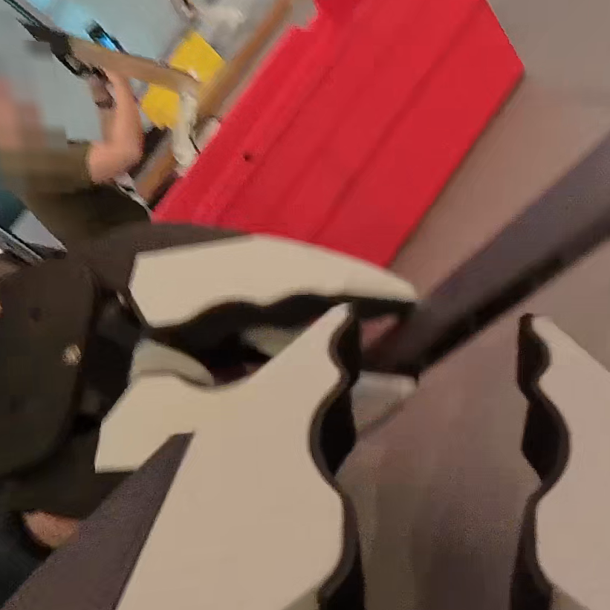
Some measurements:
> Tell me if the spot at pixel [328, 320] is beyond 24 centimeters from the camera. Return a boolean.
False
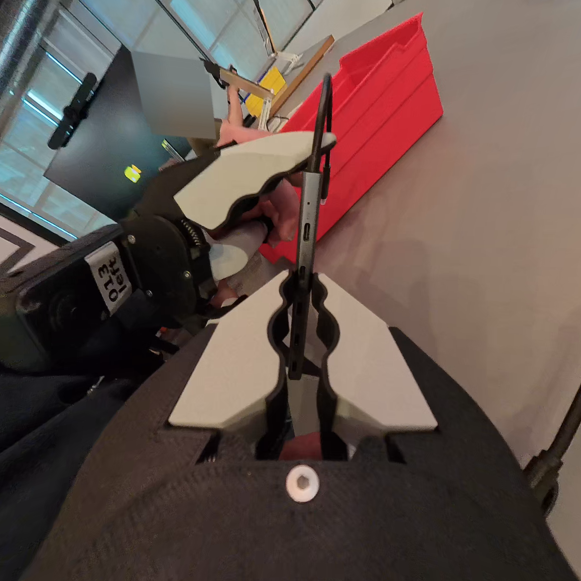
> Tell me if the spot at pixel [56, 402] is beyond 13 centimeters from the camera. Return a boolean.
True
